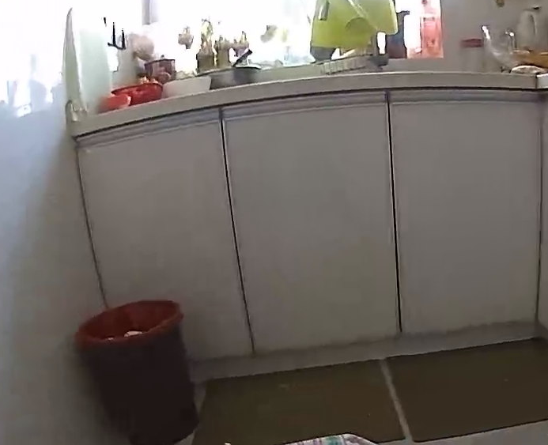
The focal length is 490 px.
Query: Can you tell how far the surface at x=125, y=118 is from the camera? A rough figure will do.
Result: approximately 1190mm
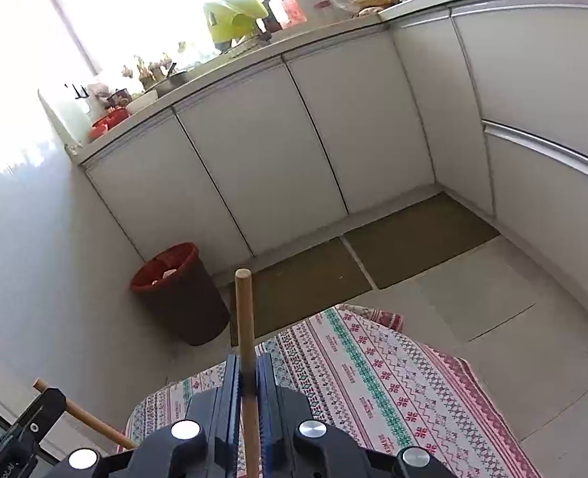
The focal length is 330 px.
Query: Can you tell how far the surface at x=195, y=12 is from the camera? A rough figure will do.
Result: approximately 1361mm
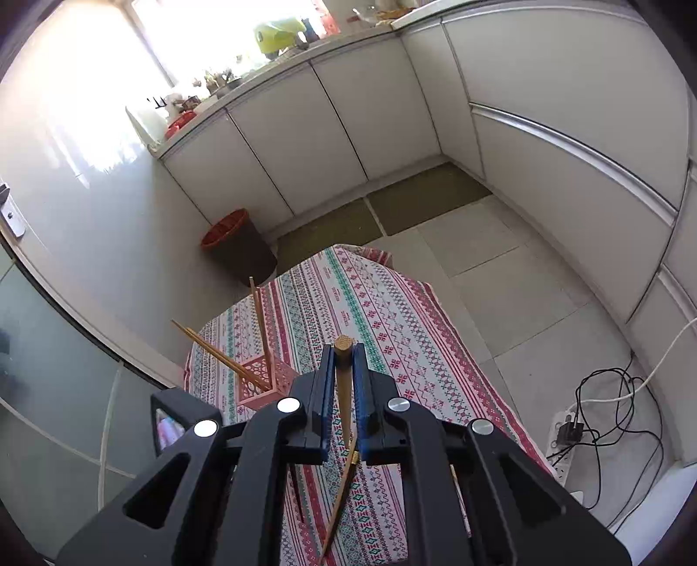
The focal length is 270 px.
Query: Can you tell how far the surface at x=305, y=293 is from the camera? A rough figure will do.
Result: approximately 601mm
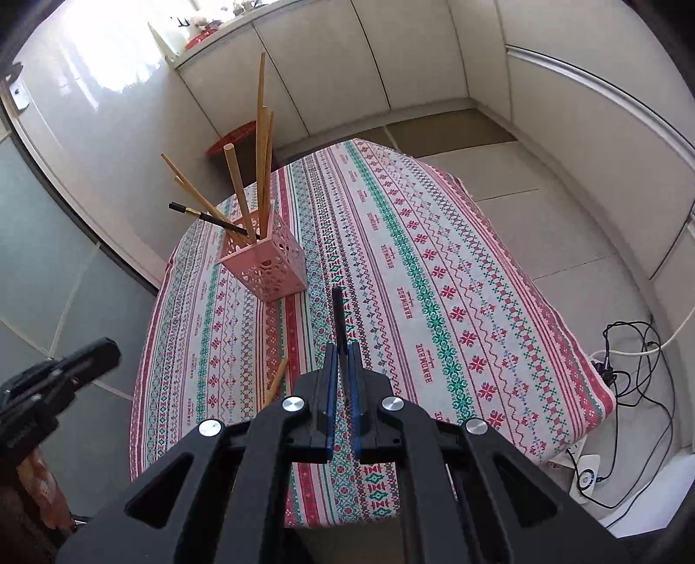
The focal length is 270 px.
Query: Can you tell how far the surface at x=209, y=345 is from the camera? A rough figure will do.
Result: approximately 353mm
